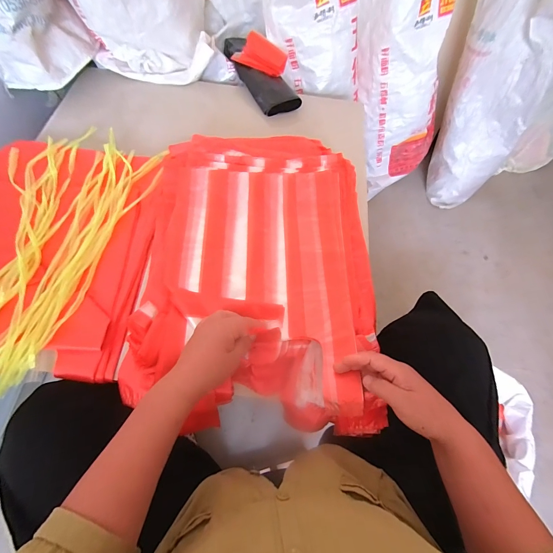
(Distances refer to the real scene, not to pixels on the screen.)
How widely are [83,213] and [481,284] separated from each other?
4.106 ft

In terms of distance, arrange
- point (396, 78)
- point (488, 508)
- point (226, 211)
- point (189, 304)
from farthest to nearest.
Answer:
1. point (396, 78)
2. point (226, 211)
3. point (189, 304)
4. point (488, 508)

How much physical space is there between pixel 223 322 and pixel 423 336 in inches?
14.75

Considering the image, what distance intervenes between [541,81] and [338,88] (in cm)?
58.6

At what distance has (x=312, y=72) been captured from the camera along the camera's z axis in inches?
31.95

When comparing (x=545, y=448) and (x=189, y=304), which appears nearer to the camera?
(x=189, y=304)

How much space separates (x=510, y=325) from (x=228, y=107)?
3.796 feet

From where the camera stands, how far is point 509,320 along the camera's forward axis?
98.4cm

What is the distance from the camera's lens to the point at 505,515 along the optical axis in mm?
297

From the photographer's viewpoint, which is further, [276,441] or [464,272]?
[464,272]

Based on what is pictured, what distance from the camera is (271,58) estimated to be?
0.789 metres

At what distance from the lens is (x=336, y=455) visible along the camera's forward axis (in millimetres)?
402

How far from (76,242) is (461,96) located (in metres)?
1.198

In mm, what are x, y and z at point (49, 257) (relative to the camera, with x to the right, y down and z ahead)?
(-414, -34, 511)

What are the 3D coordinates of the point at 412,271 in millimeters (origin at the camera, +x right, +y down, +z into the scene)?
(540, -21, 1115)

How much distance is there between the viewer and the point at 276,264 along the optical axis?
0.512 metres

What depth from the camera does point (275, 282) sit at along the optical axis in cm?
49.6

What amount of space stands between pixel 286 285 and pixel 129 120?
62.7cm

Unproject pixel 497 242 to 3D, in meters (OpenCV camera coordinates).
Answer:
(0.880, -0.135, 1.117)

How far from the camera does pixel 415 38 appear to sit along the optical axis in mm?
794

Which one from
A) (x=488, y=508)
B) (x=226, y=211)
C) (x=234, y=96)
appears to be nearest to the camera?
(x=488, y=508)

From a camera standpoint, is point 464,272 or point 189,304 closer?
point 189,304

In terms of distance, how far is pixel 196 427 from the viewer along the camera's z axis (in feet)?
1.430
